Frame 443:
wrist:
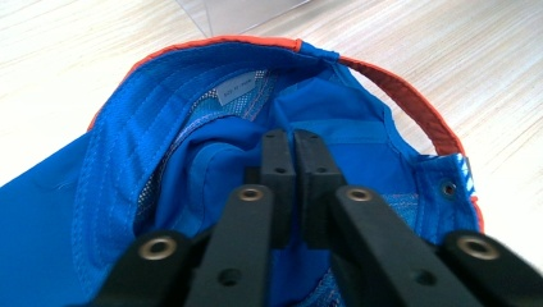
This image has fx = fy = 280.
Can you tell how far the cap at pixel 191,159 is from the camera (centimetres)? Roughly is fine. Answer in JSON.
{"result_cm": 13}
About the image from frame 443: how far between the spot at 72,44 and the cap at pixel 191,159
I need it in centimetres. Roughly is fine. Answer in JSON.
{"result_cm": 15}
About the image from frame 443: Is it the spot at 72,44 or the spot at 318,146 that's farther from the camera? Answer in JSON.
{"result": "spot at 72,44"}
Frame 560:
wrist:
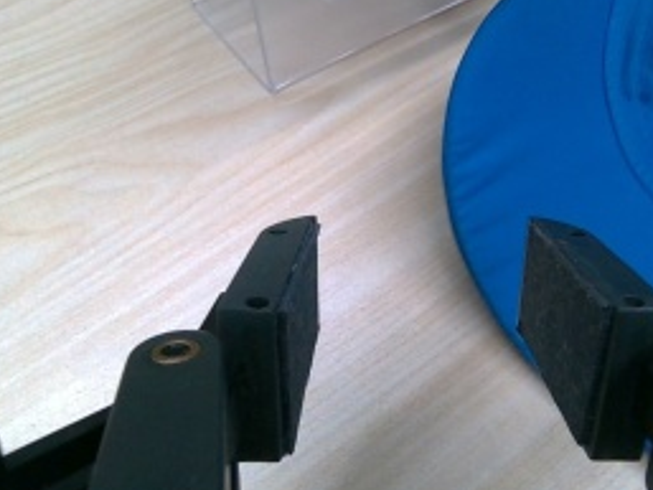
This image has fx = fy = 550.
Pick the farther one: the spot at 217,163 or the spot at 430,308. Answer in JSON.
{"result": "spot at 217,163"}
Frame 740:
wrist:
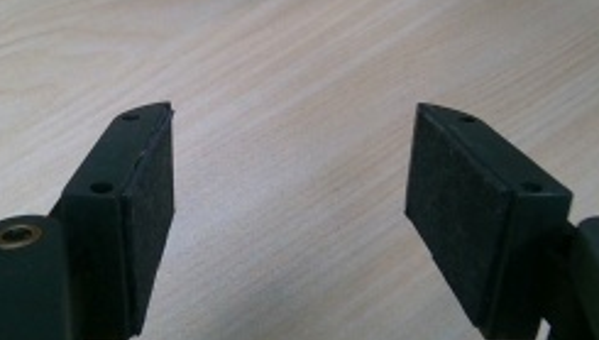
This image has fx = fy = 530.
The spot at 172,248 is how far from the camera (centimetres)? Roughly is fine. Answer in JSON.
{"result_cm": 14}
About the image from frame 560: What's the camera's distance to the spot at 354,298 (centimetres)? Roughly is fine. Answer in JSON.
{"result_cm": 16}
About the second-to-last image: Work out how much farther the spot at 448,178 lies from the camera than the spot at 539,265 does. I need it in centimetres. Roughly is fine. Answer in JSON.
{"result_cm": 7}
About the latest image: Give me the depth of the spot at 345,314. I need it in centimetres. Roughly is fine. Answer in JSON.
{"result_cm": 14}
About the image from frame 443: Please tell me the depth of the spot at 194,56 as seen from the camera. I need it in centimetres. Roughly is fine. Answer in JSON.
{"result_cm": 14}
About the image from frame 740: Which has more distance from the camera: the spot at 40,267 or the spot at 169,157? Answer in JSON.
{"result": "spot at 169,157"}
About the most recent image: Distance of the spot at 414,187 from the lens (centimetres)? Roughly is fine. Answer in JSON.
{"result_cm": 11}
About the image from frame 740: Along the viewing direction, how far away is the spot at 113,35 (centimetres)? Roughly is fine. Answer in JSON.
{"result_cm": 18}
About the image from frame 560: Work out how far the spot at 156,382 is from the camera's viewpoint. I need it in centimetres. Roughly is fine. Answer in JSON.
{"result_cm": 7}
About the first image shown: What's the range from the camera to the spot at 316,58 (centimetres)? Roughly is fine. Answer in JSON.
{"result_cm": 13}
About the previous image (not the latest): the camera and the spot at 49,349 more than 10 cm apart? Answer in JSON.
{"result": true}
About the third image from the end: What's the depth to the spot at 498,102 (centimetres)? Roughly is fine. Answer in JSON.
{"result_cm": 18}
